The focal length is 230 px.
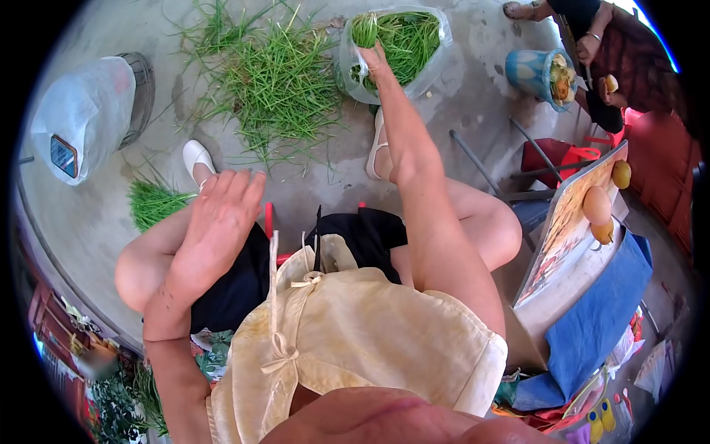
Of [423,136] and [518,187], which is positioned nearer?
[423,136]

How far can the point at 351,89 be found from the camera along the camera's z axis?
18.23 inches

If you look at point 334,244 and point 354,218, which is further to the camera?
point 354,218

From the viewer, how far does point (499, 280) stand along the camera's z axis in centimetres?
57.9

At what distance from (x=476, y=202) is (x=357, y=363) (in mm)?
346

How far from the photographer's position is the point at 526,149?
2.504 ft

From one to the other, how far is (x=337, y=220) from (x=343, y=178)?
0.673 feet

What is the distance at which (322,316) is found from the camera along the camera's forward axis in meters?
0.221

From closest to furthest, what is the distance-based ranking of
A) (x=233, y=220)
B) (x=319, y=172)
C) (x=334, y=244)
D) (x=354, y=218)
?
(x=233, y=220)
(x=334, y=244)
(x=354, y=218)
(x=319, y=172)

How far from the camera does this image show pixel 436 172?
1.088ft

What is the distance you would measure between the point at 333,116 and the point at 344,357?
0.603 m

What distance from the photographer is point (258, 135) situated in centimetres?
57.7

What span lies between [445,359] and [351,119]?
63.3 cm

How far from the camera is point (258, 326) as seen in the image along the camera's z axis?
0.246 metres

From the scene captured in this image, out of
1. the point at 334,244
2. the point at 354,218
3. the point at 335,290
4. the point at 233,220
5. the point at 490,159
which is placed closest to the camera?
the point at 233,220

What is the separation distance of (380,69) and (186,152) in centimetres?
57.2

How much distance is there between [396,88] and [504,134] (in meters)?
0.656

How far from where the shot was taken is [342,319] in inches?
8.67

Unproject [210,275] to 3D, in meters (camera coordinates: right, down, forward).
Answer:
(-0.160, 0.063, 0.202)

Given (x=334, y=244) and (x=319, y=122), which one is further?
(x=319, y=122)

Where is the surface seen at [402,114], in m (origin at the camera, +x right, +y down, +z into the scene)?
(0.078, -0.181, 0.369)

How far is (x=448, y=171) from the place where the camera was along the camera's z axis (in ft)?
2.760

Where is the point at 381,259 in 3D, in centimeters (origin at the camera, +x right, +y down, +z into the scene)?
(4.5, 8.4, 44.6)
